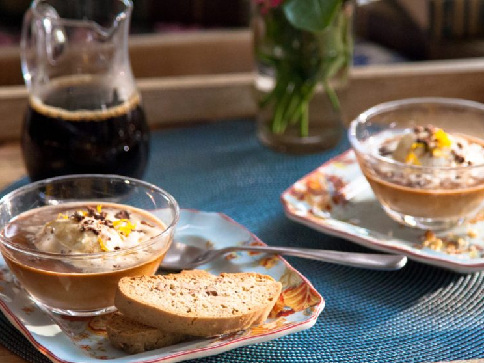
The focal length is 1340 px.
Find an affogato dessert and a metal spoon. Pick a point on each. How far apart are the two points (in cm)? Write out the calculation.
Affogato dessert: pixel (84, 244), depth ≈ 69.7 cm
Metal spoon: pixel (328, 255), depth ≈ 74.8 cm
Offset across the image ≈ 12.8 cm
Depth offset = 74.8 - 69.7 = 5.1 cm
Total distance = sqrt(offset across the image^2 + depth offset^2) = sqrt(12.8^2 + 5.1^2) = 13.8 cm
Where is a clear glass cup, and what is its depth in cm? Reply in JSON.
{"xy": [82, 269], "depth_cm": 69.0}
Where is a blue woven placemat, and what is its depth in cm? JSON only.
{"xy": [352, 294], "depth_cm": 75.7}
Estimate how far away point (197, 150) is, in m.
0.94
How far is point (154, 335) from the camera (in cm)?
67.3
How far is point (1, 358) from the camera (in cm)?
68.5
